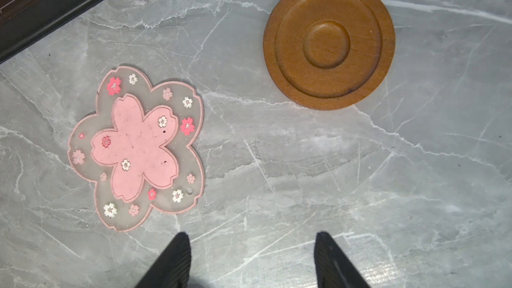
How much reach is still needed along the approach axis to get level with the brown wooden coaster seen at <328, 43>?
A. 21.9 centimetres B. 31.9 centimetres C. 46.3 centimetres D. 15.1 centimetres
D.
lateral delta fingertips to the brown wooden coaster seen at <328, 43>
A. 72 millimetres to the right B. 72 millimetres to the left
A.
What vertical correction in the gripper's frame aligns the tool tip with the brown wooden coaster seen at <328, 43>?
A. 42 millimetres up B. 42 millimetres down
A.
